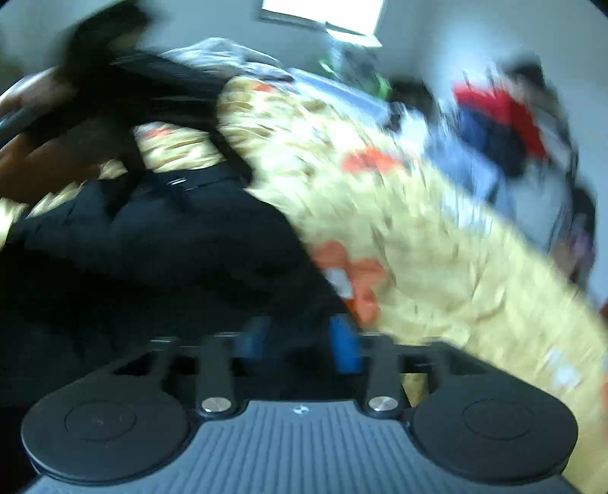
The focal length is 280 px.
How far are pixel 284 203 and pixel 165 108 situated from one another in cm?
17.5

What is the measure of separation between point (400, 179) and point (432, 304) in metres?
0.24

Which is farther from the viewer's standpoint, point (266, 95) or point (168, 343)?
point (266, 95)

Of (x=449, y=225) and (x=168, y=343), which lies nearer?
(x=168, y=343)

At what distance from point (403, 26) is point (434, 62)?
0.46 meters

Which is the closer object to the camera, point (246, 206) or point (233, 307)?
point (233, 307)

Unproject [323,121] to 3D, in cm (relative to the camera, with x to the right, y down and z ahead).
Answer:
(4.6, -28.3, 54.5)

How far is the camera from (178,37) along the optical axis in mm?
1366

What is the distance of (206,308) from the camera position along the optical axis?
18.8 cm

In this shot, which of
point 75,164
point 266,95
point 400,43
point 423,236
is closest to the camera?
point 75,164

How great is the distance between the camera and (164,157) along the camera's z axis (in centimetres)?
34.9

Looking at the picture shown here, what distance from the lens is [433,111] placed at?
216.6 cm

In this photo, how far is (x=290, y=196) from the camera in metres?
0.32

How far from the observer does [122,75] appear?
11.6cm

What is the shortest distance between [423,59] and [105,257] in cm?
300.3

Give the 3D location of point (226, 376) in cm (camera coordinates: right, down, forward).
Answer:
(-2.0, 3.1, 6.7)

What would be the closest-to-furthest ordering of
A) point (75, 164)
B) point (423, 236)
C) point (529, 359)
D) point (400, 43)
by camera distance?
point (75, 164) < point (529, 359) < point (423, 236) < point (400, 43)

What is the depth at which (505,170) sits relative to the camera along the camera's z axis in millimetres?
1205

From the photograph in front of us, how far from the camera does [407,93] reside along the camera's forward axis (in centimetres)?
205.5

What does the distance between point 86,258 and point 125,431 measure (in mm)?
210

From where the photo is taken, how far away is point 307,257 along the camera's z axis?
0.24 meters

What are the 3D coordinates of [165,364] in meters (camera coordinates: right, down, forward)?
(-0.038, 0.030, 0.069)

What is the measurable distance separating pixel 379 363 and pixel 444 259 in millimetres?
236
